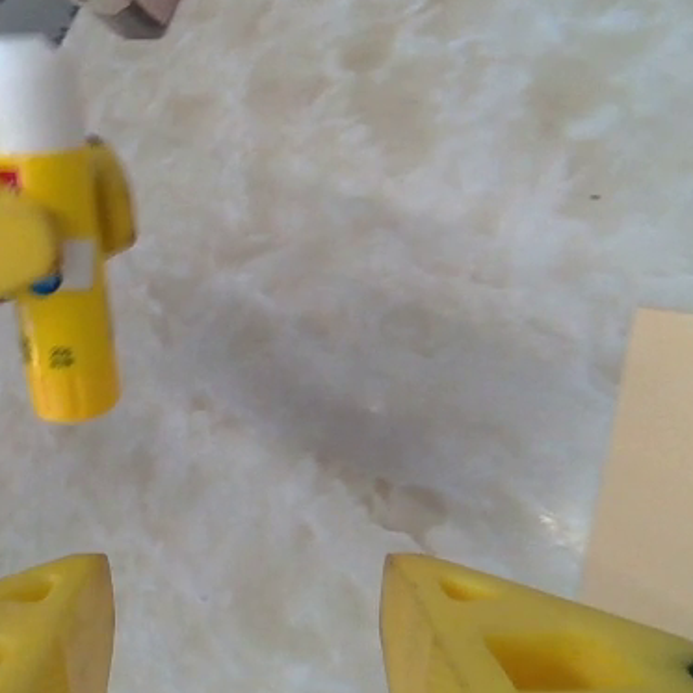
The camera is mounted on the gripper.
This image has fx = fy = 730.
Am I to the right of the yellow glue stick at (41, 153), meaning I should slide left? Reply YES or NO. YES.
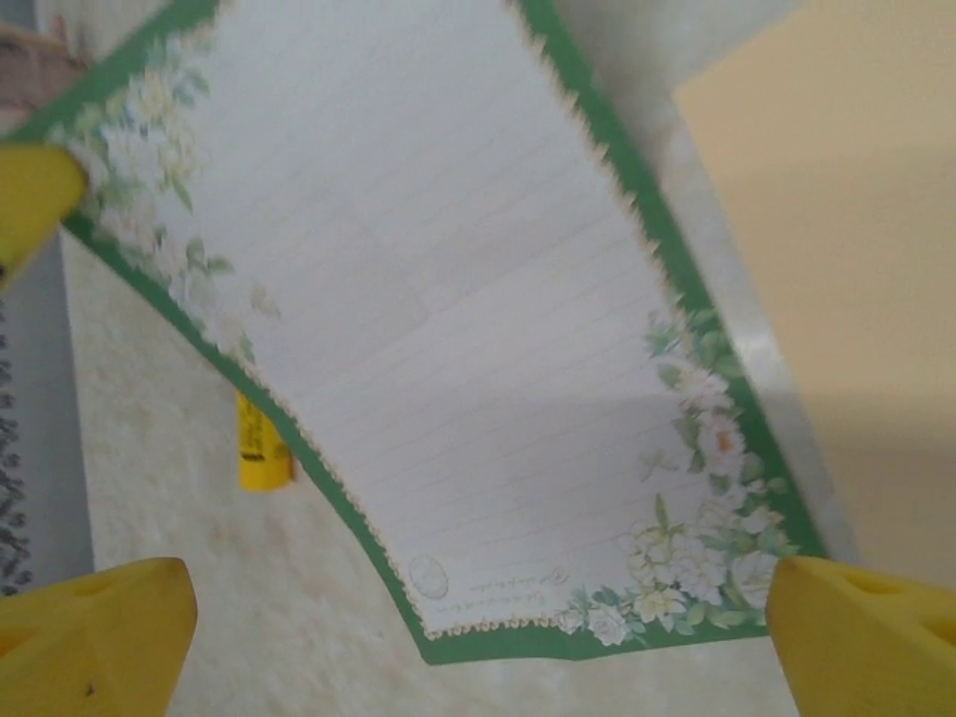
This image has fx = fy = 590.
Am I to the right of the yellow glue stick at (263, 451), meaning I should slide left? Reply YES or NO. YES.
